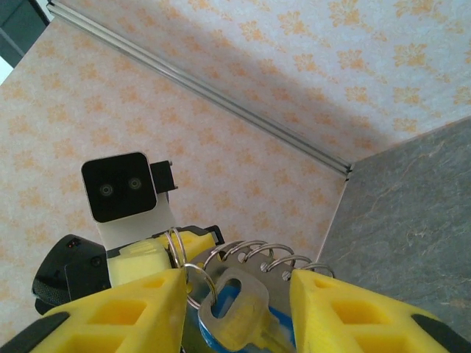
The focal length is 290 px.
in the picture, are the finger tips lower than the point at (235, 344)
No.
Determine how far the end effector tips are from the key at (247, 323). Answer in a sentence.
From the fingertips, the distance to the key at (247, 323) comes to 1.9 cm.
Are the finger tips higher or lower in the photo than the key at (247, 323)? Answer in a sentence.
The finger tips are higher in the photo.
